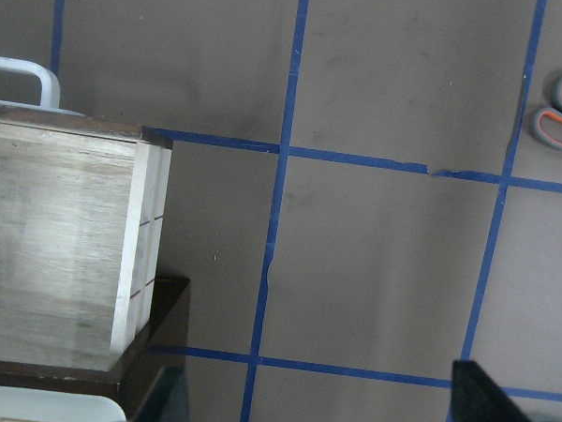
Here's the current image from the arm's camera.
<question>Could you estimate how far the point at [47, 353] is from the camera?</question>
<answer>It's roughly 35.5 cm from the lens.</answer>
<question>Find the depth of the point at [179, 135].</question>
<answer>45.7 cm, roughly.</answer>
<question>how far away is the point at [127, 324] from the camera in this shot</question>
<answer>About 30.9 cm.</answer>
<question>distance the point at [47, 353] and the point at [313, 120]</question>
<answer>About 32.3 cm.</answer>
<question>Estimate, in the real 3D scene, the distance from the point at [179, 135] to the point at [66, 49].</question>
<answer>Straight line: 14.2 cm.</answer>
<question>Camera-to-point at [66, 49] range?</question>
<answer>The depth is 44.5 cm.</answer>
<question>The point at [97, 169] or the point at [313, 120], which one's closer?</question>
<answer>Should be the point at [97, 169].</answer>
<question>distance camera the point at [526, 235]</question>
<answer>It's 47.2 cm away.</answer>
